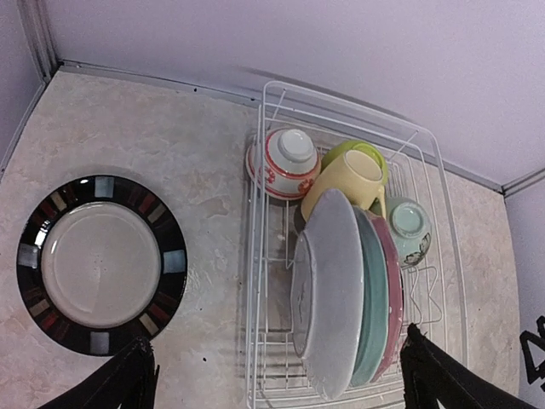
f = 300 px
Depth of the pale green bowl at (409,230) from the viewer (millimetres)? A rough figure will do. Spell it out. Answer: three hundred eighty-nine millimetres
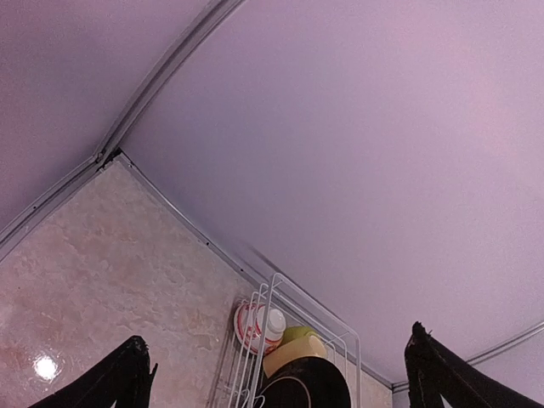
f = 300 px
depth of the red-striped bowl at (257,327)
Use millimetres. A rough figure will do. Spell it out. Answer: five hundred fourteen millimetres
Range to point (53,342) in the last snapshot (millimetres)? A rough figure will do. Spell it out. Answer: two hundred ninety millimetres
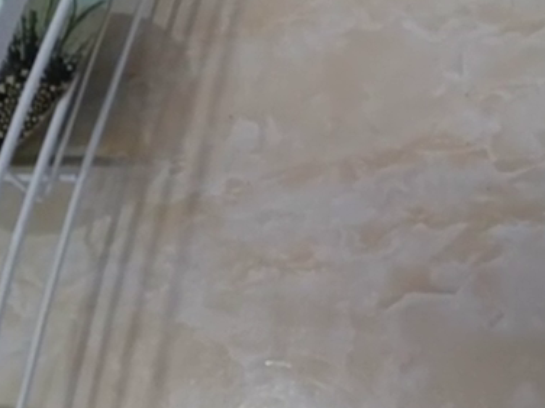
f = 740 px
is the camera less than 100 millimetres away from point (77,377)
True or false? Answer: false
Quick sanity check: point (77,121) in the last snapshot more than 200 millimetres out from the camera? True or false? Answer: true
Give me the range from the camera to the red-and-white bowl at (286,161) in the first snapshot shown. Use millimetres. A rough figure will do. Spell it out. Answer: three hundred eighty-nine millimetres
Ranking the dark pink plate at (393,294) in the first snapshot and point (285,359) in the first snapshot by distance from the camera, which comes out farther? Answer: point (285,359) in the first snapshot
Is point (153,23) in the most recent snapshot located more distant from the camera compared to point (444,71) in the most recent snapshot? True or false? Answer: true
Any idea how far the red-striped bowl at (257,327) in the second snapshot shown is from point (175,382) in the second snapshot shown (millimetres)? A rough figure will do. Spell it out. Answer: one hundred eighty-one millimetres
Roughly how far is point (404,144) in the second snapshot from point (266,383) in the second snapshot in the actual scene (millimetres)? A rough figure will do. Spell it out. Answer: four hundred fifty-nine millimetres
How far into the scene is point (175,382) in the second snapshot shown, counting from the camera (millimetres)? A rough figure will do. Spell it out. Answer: three hundred ninety-four millimetres
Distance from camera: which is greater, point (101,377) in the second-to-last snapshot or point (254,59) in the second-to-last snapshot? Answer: point (254,59) in the second-to-last snapshot
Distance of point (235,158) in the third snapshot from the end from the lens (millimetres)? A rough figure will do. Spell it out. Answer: four hundred forty-eight millimetres
